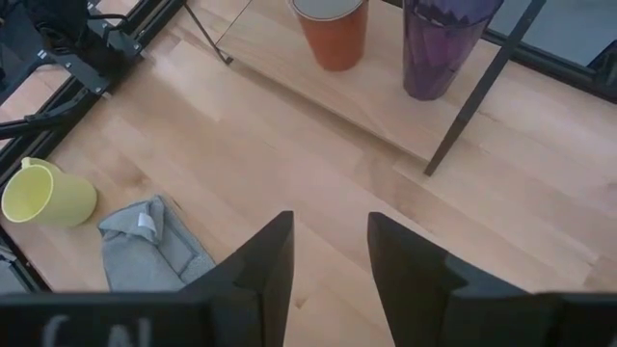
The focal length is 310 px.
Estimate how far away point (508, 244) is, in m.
0.397
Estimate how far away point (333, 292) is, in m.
0.421
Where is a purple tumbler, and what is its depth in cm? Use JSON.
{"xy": [446, 23], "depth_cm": 27.7}
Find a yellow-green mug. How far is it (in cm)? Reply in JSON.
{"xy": [48, 197], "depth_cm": 44.1}
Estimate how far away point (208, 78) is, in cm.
56.5
